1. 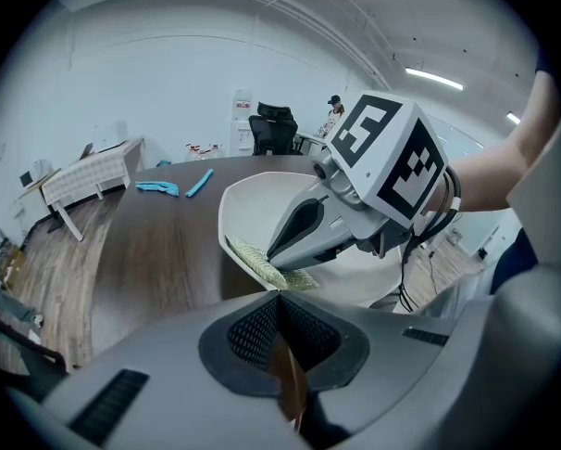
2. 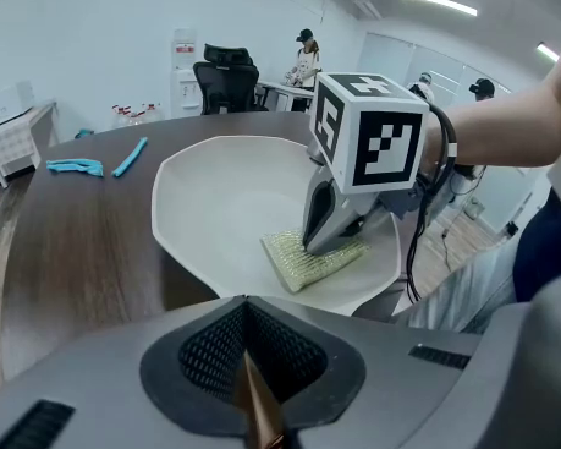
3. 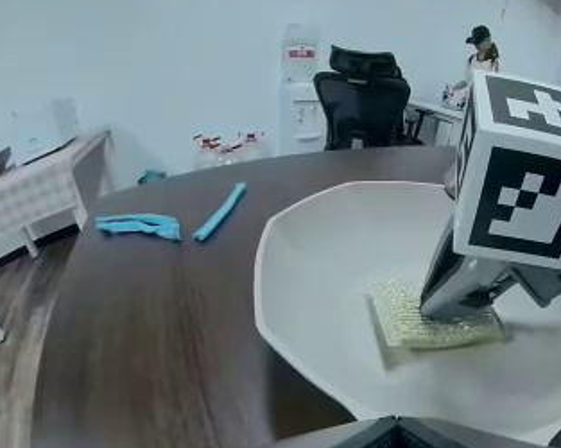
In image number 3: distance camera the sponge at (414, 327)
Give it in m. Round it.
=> 0.21
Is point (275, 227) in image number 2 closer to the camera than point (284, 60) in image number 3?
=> yes
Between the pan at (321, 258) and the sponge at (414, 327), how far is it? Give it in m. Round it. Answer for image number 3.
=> 0.12
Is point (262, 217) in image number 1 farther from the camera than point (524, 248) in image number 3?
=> yes
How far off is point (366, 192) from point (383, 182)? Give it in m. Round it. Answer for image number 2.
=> 0.02
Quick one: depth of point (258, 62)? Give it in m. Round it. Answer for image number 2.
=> 2.26
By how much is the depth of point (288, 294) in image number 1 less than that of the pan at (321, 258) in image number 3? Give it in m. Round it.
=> 0.18
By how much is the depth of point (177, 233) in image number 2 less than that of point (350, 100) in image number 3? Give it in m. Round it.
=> 1.38
